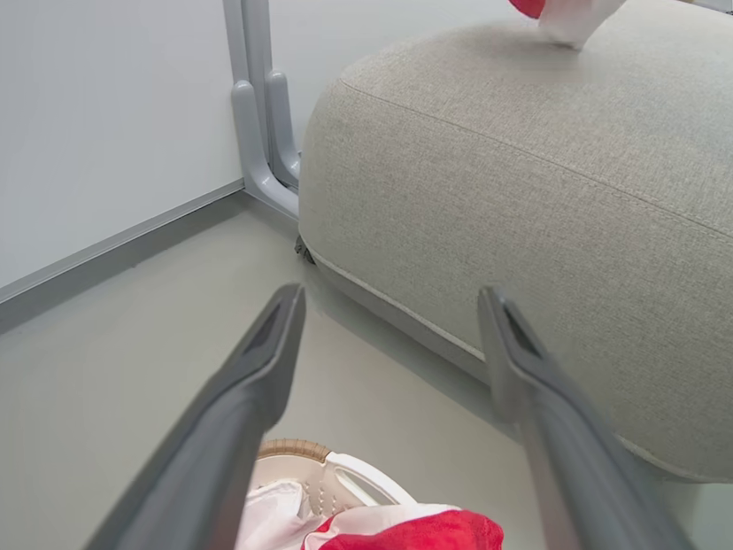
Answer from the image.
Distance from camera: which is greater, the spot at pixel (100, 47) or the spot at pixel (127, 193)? The spot at pixel (127, 193)
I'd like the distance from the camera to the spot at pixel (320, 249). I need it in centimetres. About 53.7 cm
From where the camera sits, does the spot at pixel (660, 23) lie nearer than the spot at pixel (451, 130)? No
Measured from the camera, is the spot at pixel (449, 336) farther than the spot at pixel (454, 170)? Yes
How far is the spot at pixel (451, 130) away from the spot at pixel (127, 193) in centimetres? About 45.3 cm
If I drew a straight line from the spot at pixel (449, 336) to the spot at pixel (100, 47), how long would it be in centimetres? About 50.9 cm
